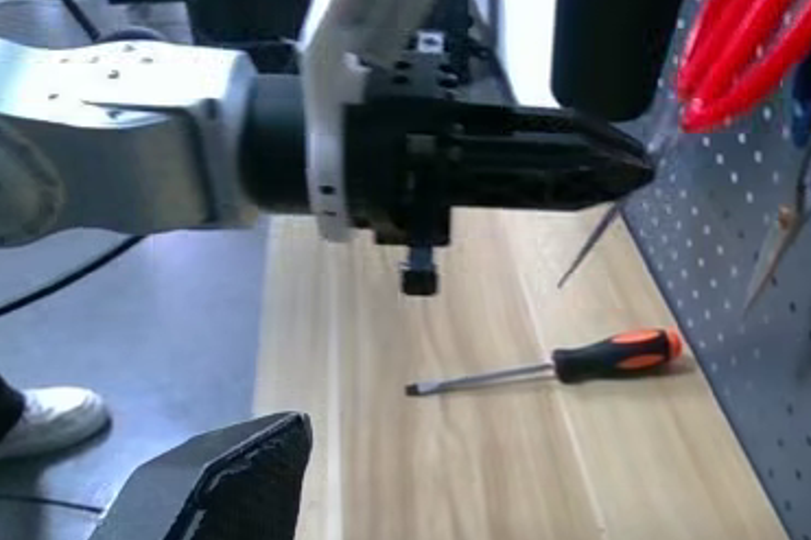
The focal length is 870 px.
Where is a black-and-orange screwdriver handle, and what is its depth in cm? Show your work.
Position in the image: (632, 355)
Edge pixels: (556, 374), (681, 341)
Size in the image = sqrt((681 - 556)^2 + (374 - 341)^2) = 129 px
Real size: about 8.6 cm
Depth = focal length * real size / size in the image = 870 * 8.6 / 129 = 58.0 cm
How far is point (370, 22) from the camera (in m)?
0.280
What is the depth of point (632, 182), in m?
0.328
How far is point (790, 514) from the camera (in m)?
0.456
